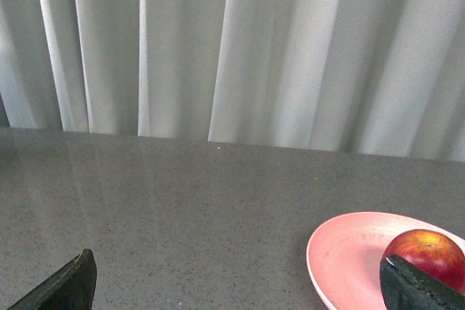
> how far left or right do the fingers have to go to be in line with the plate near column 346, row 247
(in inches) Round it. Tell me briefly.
Probably 7 inches to the right.
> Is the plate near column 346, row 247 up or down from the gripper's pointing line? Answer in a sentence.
Move the gripper down.
